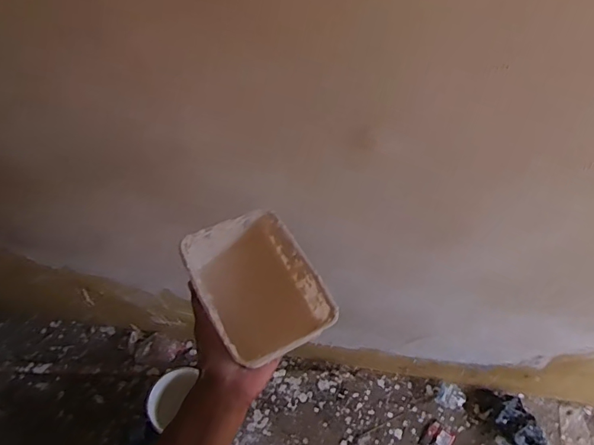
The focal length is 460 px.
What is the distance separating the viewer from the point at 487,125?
0.53 metres

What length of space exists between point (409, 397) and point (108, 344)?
97.2 centimetres

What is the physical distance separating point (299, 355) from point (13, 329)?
2.965 feet

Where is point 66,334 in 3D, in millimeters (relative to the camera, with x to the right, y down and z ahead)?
(-727, 355, 1511)

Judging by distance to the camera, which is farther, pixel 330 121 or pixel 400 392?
pixel 400 392

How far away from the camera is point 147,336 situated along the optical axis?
150.5 cm

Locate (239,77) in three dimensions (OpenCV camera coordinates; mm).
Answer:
(-67, -171, 548)

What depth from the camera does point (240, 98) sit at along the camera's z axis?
0.56m

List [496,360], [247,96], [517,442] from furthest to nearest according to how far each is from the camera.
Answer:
[517,442] > [496,360] > [247,96]

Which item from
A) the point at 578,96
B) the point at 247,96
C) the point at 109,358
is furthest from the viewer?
the point at 109,358

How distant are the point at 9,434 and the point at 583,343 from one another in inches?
61.00

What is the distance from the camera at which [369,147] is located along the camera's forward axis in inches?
23.03

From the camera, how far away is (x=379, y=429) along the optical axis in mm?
1403

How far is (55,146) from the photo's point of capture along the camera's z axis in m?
0.68

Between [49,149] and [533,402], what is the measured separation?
60.24 inches

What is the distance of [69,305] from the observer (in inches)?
58.27

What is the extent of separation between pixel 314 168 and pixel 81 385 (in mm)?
1189

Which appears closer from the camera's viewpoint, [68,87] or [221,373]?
[221,373]

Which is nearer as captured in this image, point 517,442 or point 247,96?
point 247,96

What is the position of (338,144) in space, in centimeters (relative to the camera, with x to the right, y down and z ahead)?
(5.4, -10.1, 59.1)

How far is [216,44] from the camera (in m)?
0.52

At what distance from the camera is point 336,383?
145.6cm

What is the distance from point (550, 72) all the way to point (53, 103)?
591 mm
